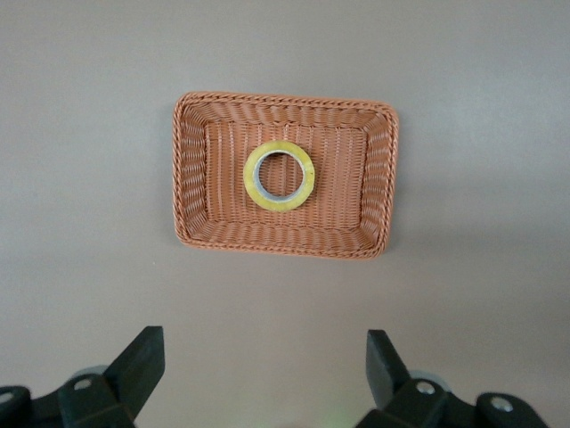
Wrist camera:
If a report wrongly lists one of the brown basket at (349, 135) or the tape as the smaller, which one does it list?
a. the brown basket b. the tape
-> a
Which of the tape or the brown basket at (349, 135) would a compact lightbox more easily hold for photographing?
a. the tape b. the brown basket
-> a
